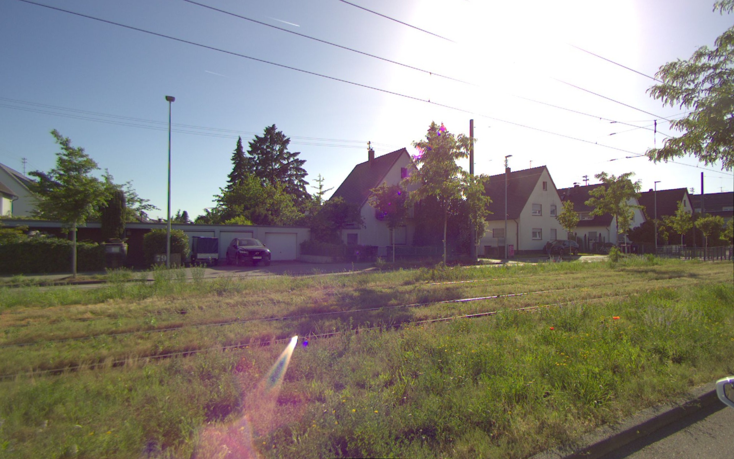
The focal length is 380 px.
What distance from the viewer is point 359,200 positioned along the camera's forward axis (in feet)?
103

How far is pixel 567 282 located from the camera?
37.9 feet

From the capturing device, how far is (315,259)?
24.0m

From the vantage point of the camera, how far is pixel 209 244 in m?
22.3

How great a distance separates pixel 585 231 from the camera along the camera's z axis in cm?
5362

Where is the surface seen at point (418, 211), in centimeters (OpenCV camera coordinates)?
(415, -173, 3215)

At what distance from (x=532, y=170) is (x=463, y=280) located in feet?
123

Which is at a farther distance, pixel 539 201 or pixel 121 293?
pixel 539 201

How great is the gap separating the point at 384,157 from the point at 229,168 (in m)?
23.3

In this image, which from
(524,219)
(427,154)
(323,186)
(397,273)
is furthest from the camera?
(323,186)

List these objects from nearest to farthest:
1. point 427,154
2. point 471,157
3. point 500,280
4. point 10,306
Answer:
point 10,306
point 500,280
point 427,154
point 471,157

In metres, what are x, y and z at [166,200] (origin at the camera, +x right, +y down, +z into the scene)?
(-10.69, -1.62, 19.76)

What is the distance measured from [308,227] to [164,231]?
11303 mm

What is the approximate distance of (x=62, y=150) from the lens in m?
14.9

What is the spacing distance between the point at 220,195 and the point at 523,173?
114 ft

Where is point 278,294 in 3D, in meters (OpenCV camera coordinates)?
(-2.11, 1.38, 8.72)

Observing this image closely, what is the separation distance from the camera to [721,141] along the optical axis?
27.5 ft

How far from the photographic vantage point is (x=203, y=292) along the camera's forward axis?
9.33 m

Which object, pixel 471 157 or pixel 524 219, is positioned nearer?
pixel 471 157

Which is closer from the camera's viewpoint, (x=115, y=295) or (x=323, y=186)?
(x=115, y=295)

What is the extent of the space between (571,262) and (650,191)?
62.3 meters

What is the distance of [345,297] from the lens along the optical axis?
8.31 metres

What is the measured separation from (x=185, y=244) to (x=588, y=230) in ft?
172
